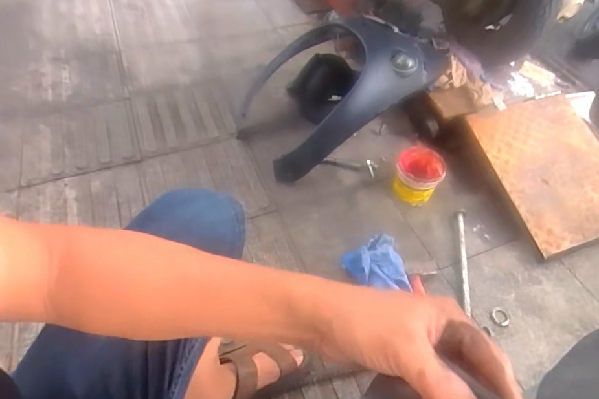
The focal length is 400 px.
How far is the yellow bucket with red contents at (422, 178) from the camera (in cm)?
107.7
